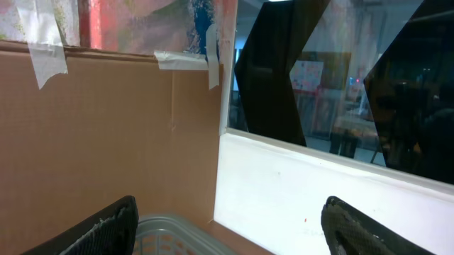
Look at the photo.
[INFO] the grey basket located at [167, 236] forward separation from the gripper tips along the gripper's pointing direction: 10.1 in
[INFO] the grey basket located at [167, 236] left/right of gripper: Left
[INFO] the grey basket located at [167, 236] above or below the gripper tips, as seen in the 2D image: Below
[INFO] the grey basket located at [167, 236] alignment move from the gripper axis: 5.0 in to the left, 13.4 in down
